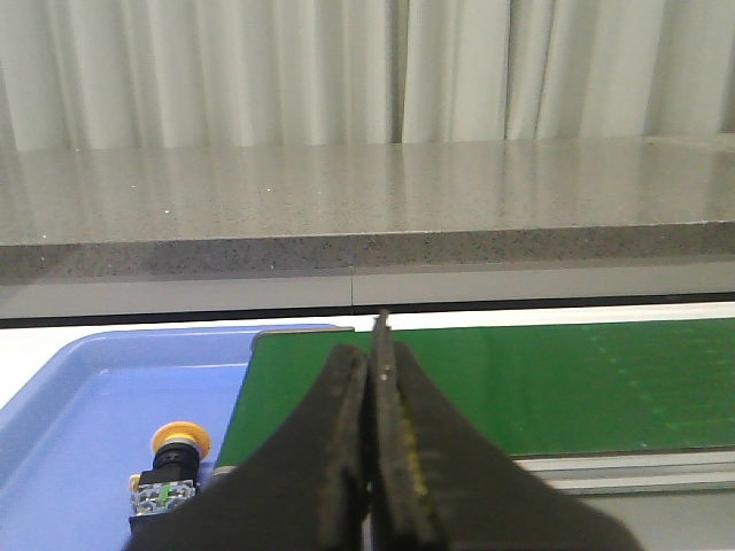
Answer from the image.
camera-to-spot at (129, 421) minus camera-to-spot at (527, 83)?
Looks like -0.581 metres.
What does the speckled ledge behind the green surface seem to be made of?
It seems to be made of polished stone, such as granite.
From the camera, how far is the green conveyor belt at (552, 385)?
The camera is 0.362 metres from the green conveyor belt at (552, 385).
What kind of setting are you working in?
I'm indoors, at a work area beside a stone ledge with pale vertical blinds or curtains behind it.
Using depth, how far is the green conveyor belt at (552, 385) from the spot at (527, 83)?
0.778 metres
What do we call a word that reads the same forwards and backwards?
It is called a palindrome.
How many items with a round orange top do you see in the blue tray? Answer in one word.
One
